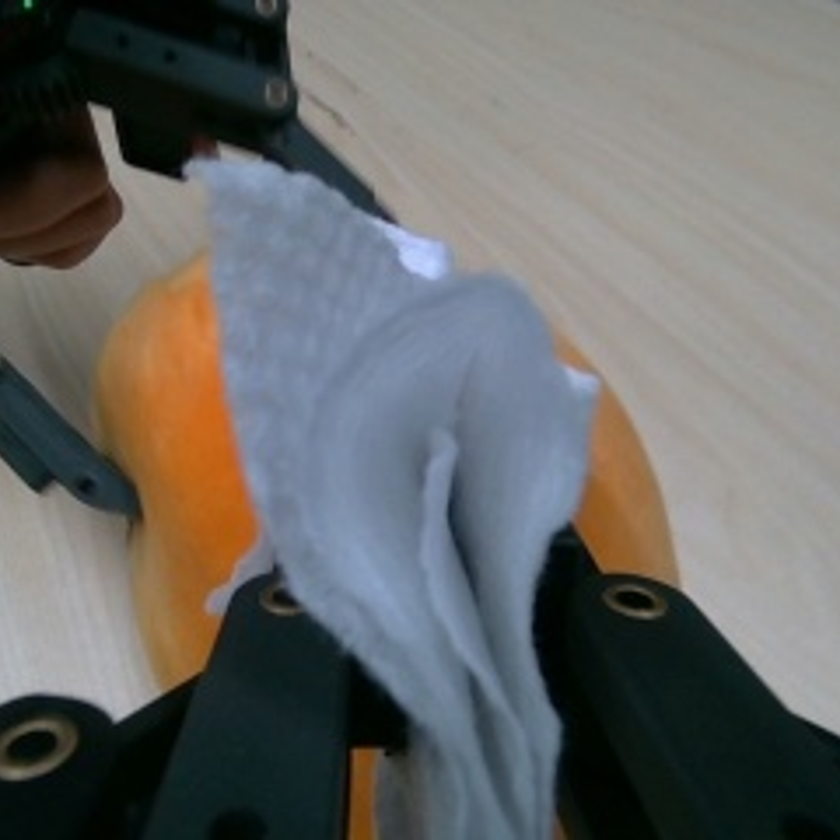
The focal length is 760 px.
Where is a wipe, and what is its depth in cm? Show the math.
Pixel: (411, 411)
Edges: (256, 512), (583, 475)
Span in pixels = √((583 − 256)² + (512 − 475)²) = 329 px
Physical span ≈ 3.3 cm
Distance from the camera = focal length × physical span / span in pixels = 760 × 3.3 / 329 = 7.6 cm
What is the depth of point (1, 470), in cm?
26.6
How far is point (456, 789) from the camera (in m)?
0.07
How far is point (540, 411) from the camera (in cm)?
7.7
